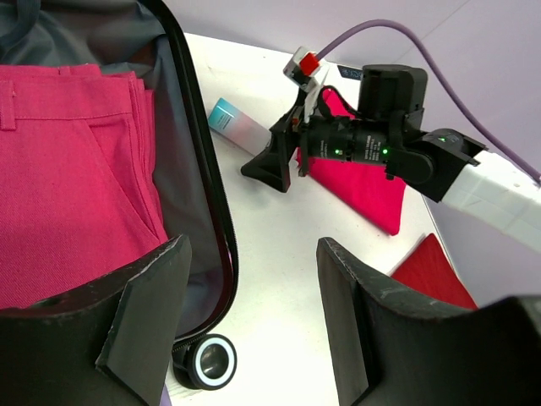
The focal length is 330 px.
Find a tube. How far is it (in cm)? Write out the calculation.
Location: (232, 121)
Edge pixels: (229, 140), (247, 115)
Size in the image = √((247 - 229)² + (140 - 115)²) = 31 px
Real size ≈ 4.6 cm
Distance = focal length × real size / size in the image = 330 × 4.6 / 31 = 49.0 cm
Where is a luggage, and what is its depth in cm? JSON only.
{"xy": [203, 211], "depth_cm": 34.2}
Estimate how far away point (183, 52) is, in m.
0.374
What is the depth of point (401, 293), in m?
0.082
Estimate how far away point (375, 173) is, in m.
0.650
